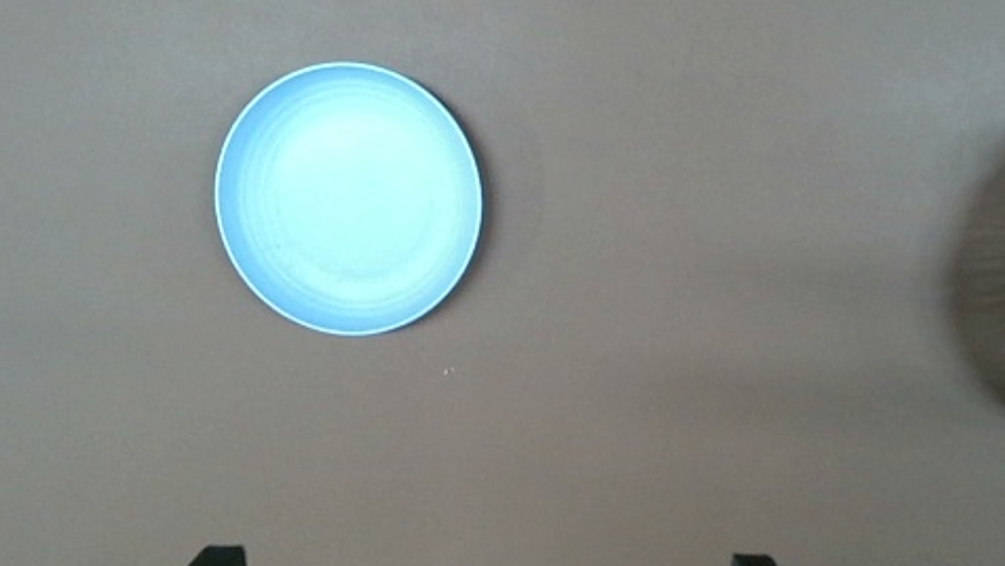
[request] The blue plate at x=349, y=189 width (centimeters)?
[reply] 19.8 cm, roughly.
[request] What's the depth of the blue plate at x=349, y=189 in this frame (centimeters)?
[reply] It's 61.8 cm away.
